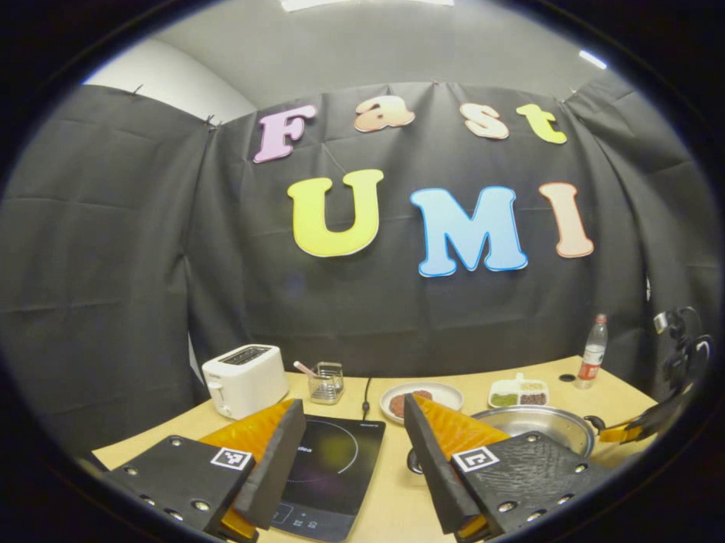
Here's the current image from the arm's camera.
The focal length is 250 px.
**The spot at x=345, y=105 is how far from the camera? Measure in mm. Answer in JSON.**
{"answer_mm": 878}

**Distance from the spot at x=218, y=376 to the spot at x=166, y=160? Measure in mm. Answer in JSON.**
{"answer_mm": 1095}

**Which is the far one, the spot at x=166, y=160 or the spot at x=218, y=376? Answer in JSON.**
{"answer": "spot at x=166, y=160"}

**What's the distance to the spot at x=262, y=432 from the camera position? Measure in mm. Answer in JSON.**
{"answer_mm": 93}

